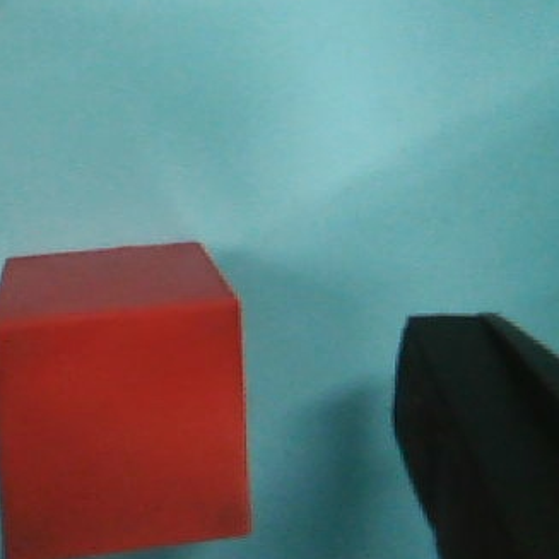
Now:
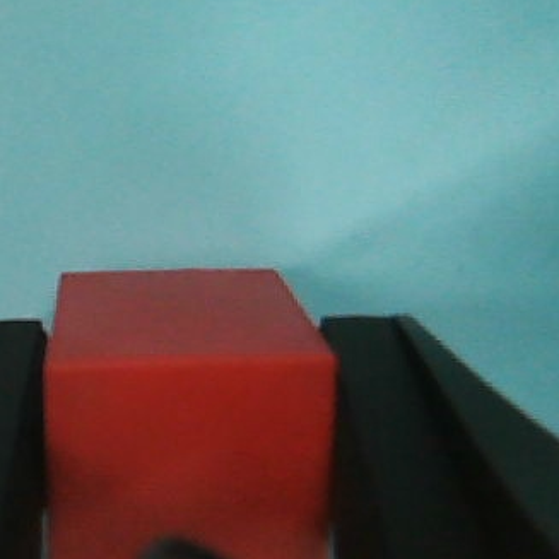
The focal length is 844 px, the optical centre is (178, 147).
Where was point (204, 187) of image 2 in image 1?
[206, 144]
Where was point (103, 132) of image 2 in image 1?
[114, 93]
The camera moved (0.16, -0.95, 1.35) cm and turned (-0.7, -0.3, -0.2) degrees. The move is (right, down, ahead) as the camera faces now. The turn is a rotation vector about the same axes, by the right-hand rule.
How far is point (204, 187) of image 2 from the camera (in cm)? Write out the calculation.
In image 1: (206, 144)
Lens distortion: small
With the camera's turn undone = (206, 144) rotated by (0.7, 0.3, 0.2) degrees = (210, 134)
Shift in y = 134 - 187 = -53 px
Pixels from centre = 134 - 147 = -13 px
Depth = (focal length * move down - pixels from centre * move ahead) / shift = (844 * (-0.95) - (-13) * 1.35) / (-53) = (-801.8 - (-17.55)) / (-53) = -784.25 / (-53) = 14.8 cm
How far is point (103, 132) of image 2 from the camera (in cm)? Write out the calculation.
In image 1: (114, 93)
Lens distortion: small
With the camera's turn undone = (114, 93) rotated by (0.7, 0.3, 0.2) degrees = (119, 82)
Shift in y = 82 - 132 = -50 px
Pixels from centre = 82 - 147 = -65 px
Depth = (focal length * move down - pixels from centre * move ahead) / shift = (844 * (-0.95) - (-65) * 1.35) / (-50) = (-801.8 - (-87.75)) / (-50) = -714.05 / (-50) = 14.3 cm
